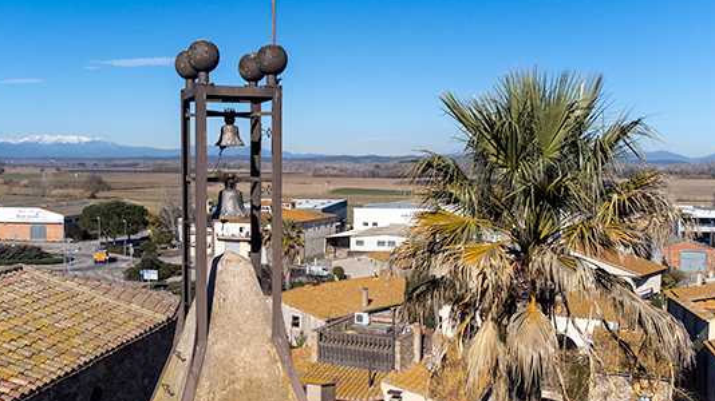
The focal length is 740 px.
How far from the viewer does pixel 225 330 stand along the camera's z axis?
5626 mm

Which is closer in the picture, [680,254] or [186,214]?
[186,214]

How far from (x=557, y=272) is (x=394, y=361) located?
12.5 m

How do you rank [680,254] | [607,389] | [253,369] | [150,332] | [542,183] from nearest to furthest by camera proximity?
[253,369] → [542,183] → [150,332] → [607,389] → [680,254]

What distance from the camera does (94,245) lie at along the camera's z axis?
6839 centimetres

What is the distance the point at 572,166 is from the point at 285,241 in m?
37.1

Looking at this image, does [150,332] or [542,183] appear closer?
[542,183]

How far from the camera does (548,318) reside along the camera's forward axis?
6.69 m

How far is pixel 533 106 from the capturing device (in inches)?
261

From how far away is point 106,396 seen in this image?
11.3 meters

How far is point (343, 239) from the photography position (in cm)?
7181

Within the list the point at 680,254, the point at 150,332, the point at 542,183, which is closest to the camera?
the point at 542,183

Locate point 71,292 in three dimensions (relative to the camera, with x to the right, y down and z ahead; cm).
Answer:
(-520, 167, 1313)

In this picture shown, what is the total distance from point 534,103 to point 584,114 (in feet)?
1.49

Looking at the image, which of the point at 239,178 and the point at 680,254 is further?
the point at 680,254

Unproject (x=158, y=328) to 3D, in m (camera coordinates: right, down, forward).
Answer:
(-3.51, 2.26, 12.83)

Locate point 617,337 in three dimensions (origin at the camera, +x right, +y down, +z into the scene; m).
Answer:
(2.31, 1.23, 6.76)

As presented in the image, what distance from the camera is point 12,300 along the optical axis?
11.9 meters

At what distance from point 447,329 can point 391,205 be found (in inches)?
2668

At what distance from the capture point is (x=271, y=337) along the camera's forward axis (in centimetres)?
571

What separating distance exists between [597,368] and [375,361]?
22.7ft

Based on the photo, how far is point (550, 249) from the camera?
652 centimetres

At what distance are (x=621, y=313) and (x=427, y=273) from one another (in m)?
1.71
